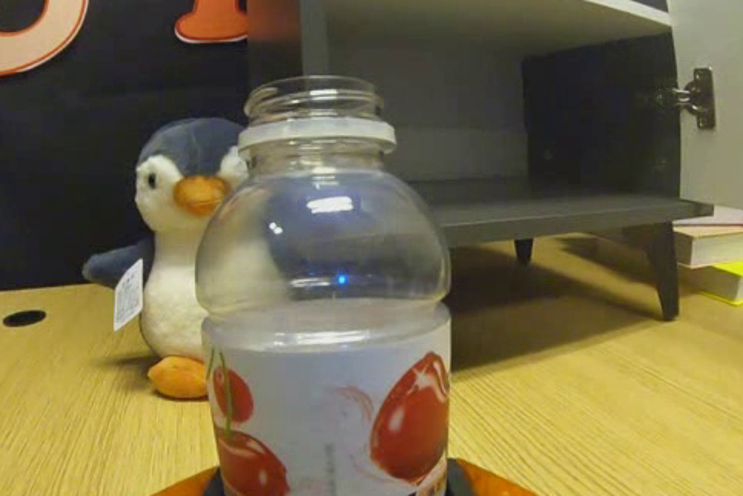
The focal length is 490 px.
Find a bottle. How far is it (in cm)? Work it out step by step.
Location: (324, 255)
Edges: (208, 367), (449, 367)
Size in pixels = 449 - 208 = 241 px
Physical size ~ 5.4 cm
Depth = focal length * physical size / size in pixels = 490 * 5.4 / 241 = 11.0 cm
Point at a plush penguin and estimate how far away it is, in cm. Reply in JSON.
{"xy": [188, 163], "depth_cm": 31.4}
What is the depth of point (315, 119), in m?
0.108
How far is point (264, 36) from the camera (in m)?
0.388
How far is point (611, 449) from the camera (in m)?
0.239
